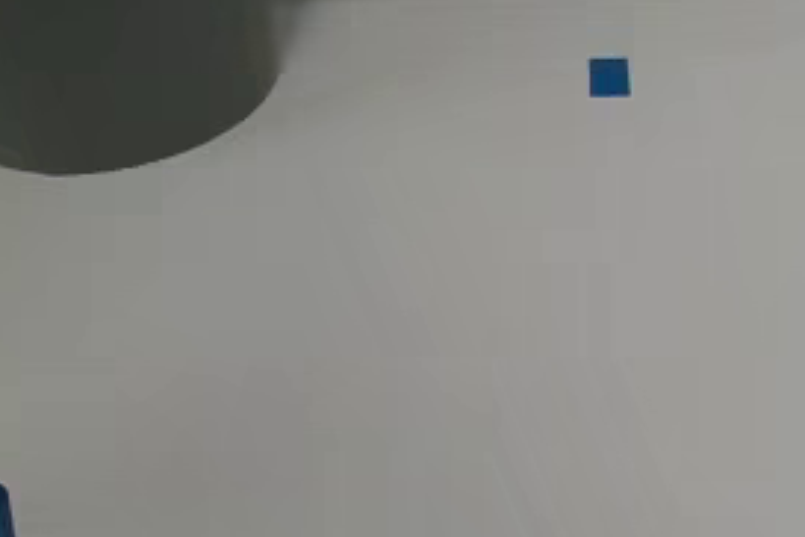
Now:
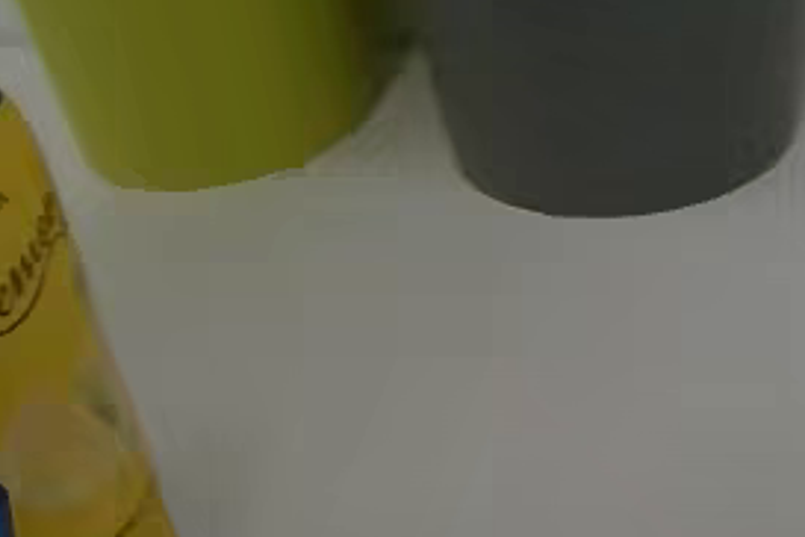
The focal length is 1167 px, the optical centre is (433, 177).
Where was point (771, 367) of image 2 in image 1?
[239, 293]
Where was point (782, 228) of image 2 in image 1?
[261, 169]
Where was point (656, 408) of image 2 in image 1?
[138, 342]
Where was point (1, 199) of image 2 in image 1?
out of view
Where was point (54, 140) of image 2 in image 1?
out of view
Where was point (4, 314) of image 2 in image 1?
out of view
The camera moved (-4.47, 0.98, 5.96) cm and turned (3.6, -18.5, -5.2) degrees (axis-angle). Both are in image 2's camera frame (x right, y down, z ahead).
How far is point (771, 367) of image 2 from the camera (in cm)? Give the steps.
Same point in image 1: (239, 293)
Lens distortion: small
Corrected for the turn = (239, 293) rotated by (-3.6, 18.5, 5.2) degrees = (605, 367)
Shift in x = 605 − 771 = -166 px
Pixels from centre = 605 − 433 = 172 px
Depth = (focal length × move right − pixels from centre × move ahead) / shift = (1167 × (-4.47) − 172 × 5.96) / (-166) = (-5216.49 − 1025.12) / (-166) = -6241.61 / (-166) = 37.6 cm
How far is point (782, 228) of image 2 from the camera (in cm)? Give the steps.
Same point in image 1: (261, 169)
Lens distortion: small
Corrected for the turn = (261, 169) rotated by (-3.6, 18.5, 5.2) degrees = (639, 245)
Shift in x = 639 − 782 = -143 px
Pixels from centre = 639 − 433 = 206 px
Depth = (focal length × move right − pixels from centre × move ahead) / shift = (1167 × (-4.47) − 206 × 5.96) / (-143) = (-5216.49 − 1227.76) / (-143) = -6444.25 / (-143) = 45.1 cm
